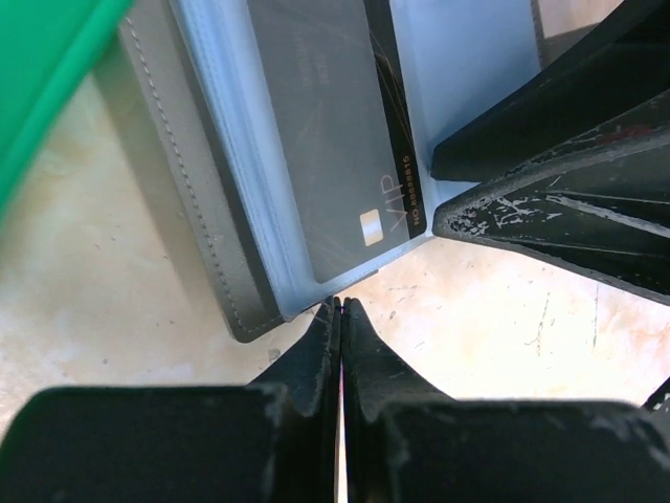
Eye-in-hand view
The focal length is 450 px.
Input: Estimate the camera's range to the spot at pixel x=254, y=353. In cm, please. Number only.
Output: 16.1
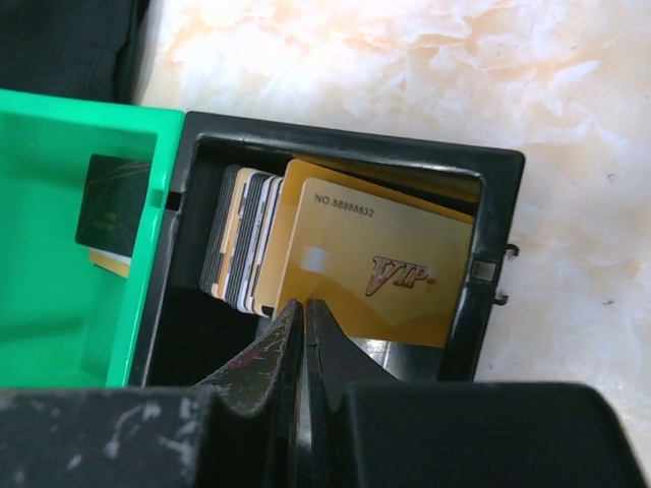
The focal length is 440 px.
Input: Estimate the camera's range to the spot at pixel x=259, y=293. In cm, please. Number only.
Output: 16.3
